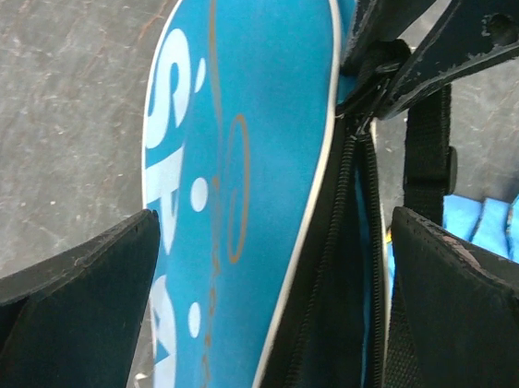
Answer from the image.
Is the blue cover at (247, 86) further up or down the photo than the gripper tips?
up
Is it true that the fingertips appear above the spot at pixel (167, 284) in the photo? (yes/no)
yes
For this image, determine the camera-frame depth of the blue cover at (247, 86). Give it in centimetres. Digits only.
19.1
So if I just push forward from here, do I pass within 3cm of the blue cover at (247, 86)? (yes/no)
yes
